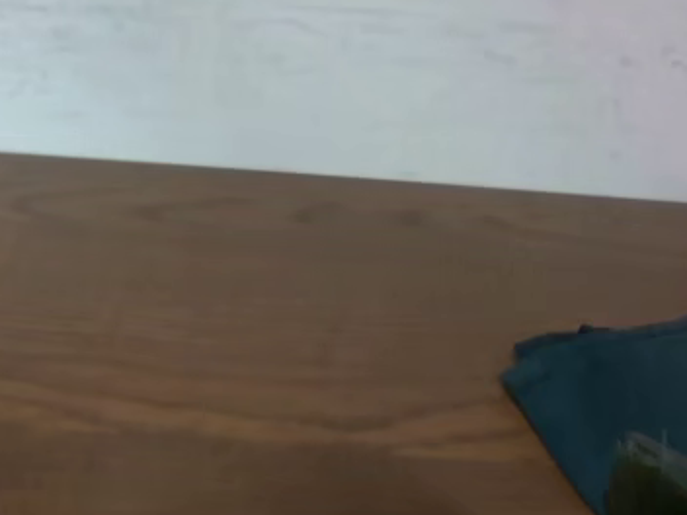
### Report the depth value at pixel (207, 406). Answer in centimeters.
Roughly 33.4 cm from the viewpoint.

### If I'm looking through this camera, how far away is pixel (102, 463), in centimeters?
Looks like 29.4 cm.

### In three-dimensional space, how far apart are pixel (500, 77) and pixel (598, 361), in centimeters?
I'd say 30.2 cm.

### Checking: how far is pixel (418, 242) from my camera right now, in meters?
I'd estimate 0.513 m.

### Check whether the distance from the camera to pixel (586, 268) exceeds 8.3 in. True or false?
true

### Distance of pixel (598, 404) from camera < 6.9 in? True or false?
false

